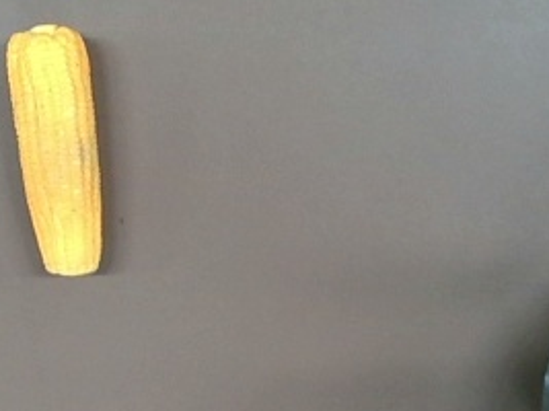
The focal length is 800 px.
> What distance separates the spot at (97, 362) from the camera?
543 mm.
> Range to the spot at (545, 97)?
562 mm.
> What is the depth value of the spot at (393, 214)?
558 mm.
> Which has the larger distance to the camera, the spot at (284, 381) or the spot at (33, 35)?
The spot at (284, 381).
> What's the depth of the spot at (85, 91) in this frame?
485 mm.
> depth from camera for the spot at (64, 294)
533 mm.
> If I drew a straight line from the spot at (85, 91) to the spot at (97, 362), how long would it be?
189 mm.
> What's the distance between the spot at (33, 35) and the spot at (393, 214)?
262 mm.
